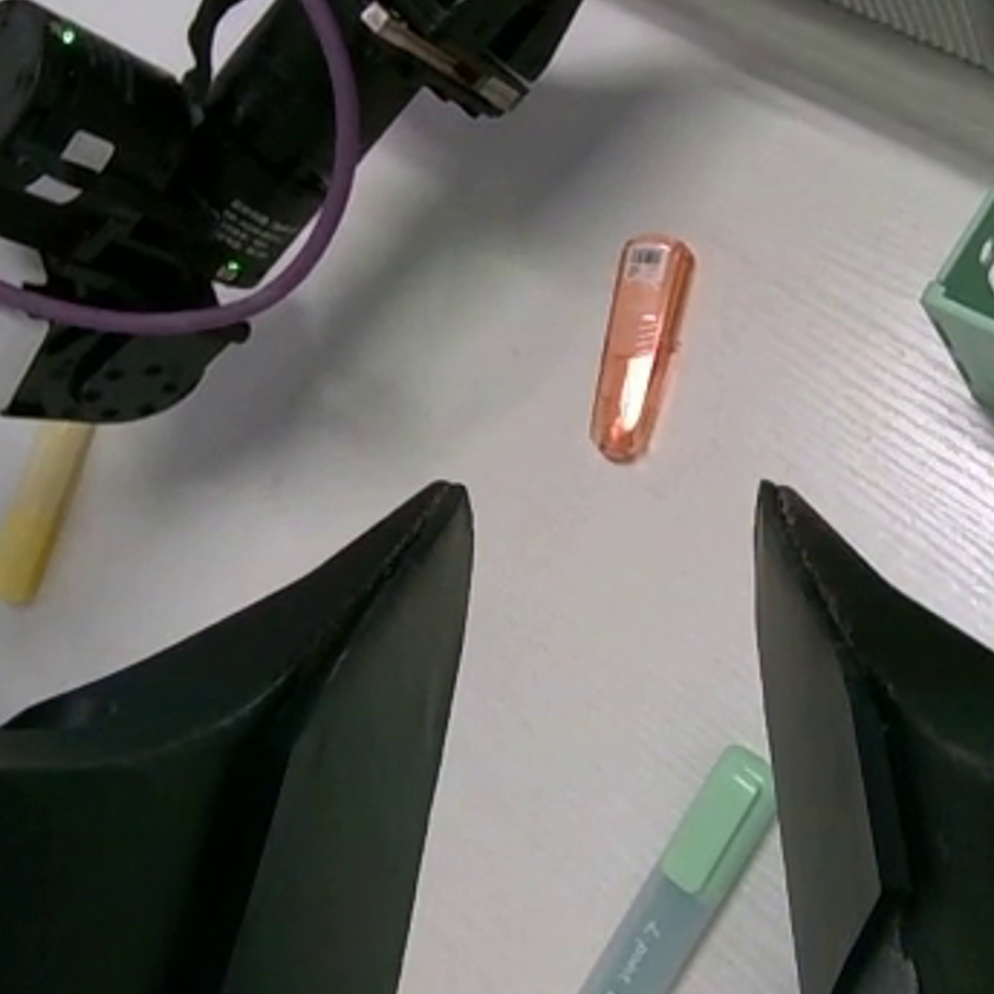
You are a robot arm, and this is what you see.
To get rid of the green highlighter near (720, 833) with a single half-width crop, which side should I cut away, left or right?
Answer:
right
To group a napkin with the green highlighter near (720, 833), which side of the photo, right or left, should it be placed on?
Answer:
right
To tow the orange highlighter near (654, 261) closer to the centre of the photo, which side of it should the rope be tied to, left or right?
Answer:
left
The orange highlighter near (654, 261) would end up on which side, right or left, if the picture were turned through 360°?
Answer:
right
